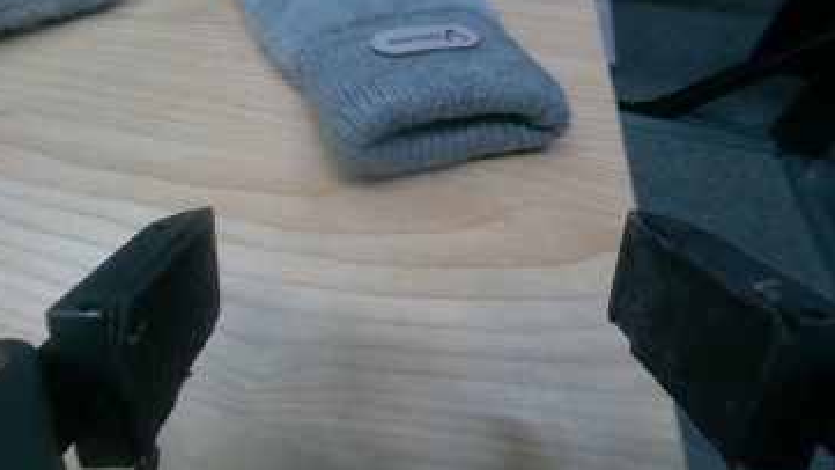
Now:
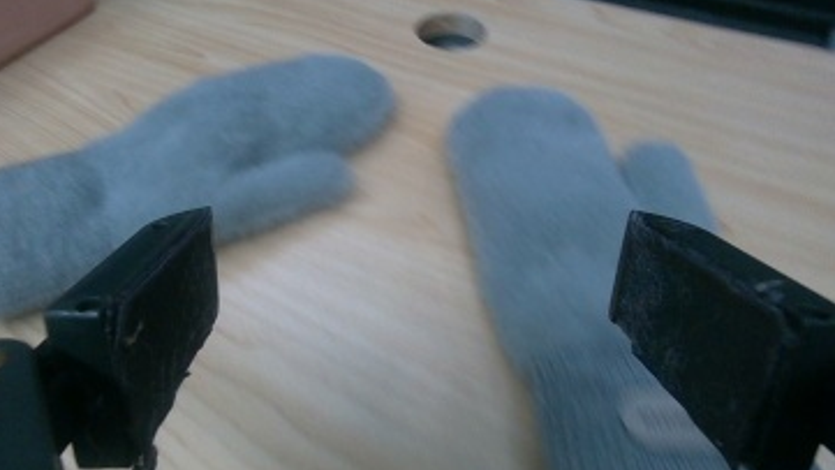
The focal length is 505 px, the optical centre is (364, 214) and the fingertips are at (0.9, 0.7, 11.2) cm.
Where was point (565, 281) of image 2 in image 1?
out of view
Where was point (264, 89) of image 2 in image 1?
out of view
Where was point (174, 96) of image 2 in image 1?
out of view
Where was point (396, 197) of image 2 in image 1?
[173, 0]
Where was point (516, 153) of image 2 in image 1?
out of view
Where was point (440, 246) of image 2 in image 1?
[219, 24]
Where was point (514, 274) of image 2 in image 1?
[276, 1]
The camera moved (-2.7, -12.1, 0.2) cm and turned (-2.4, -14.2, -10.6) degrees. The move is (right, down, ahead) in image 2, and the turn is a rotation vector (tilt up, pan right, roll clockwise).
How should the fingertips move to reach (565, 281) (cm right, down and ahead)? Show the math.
In image 1: out of view, so can't triangulate
Depth ≈ 18.8 cm
Right of the camera = (x - centre x) * depth / focal length = (565 - 364) * 18.8 / 505 = 7.5 cm
Down from the camera = (y - centre y) * depth / focal length = (281 - 214) * 18.8 / 505 = 2.5 cm
Offset = (right, down, depth) - fingertips = (7.5, 2.5, 18.8) - (0.9, 0.7, 11.2) = (6.6, 1.8, 7.6) cm
Would the fingertips close on that exact spot? no
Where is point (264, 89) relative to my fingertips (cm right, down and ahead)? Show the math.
In image 1: out of view, so can't triangulate
Depth ≈ 27.0 cm
Right of the camera = (x - centre x) * depth / focal length = (264 - 364) * 27.0 / 505 = -5.3 cm
Down from the camera = (y - centre y) * depth / focal length = (89 - 214) * 27.0 / 505 = -6.7 cm
Offset = (right, down, depth) - fingertips = (-5.3, -6.7, 27.0) - (0.9, 0.7, 11.2) = (-6.2, -7.4, 15.8) cm
Would the fingertips close on that exact spot? no
